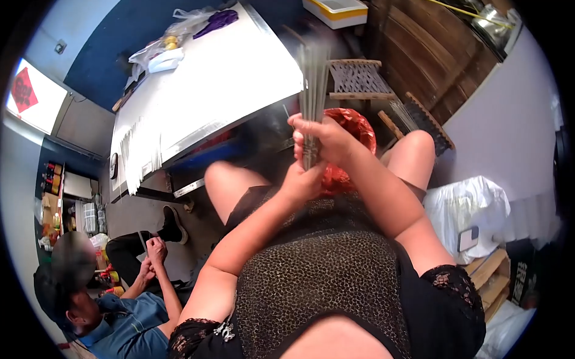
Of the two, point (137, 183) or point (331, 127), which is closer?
point (331, 127)

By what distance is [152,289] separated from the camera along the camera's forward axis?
0.530 meters

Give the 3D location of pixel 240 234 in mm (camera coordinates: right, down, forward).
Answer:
(-87, 103, 331)

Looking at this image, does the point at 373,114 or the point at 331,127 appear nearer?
the point at 331,127

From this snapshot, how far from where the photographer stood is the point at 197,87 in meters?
0.500

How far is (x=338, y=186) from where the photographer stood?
0.612m

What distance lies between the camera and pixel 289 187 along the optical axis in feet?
1.138

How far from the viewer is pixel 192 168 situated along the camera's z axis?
954 millimetres

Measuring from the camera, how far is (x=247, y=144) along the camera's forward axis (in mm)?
958

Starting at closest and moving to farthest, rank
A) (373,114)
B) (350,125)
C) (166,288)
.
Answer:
(166,288)
(350,125)
(373,114)

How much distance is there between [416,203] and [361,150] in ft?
0.496

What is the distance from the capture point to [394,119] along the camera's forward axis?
626 mm

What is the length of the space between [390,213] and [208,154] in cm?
85.0

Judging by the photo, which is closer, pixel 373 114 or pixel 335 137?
pixel 335 137

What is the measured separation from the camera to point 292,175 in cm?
35.4

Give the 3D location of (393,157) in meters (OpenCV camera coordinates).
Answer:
(0.295, -0.060, 0.457)

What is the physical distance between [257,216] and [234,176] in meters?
0.182

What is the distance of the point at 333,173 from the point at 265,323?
50.4 cm

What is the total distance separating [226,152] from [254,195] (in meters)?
0.483

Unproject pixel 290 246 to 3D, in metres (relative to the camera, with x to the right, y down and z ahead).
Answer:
(0.005, 0.102, 0.270)

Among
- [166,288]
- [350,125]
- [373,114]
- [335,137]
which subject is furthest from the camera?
[373,114]

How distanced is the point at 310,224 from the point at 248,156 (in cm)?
60.1

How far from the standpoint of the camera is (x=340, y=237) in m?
0.264
